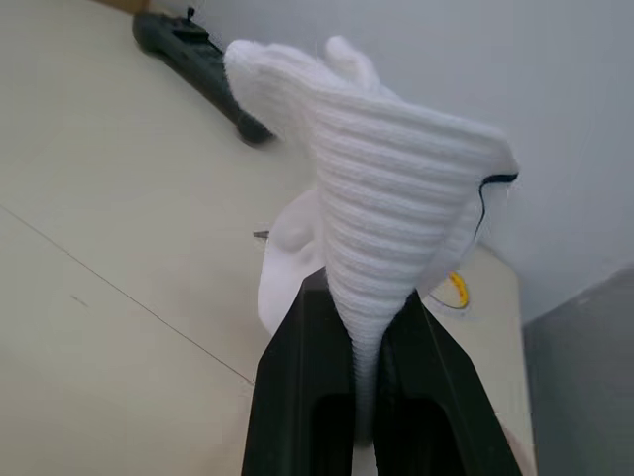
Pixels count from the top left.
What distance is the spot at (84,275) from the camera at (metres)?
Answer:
0.264
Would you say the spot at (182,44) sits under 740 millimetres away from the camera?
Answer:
Yes.
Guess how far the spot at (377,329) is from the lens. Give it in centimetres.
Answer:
6.2
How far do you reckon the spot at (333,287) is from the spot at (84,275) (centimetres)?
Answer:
25.7
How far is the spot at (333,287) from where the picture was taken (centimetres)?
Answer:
6.5
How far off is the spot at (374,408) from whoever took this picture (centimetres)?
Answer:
6.4
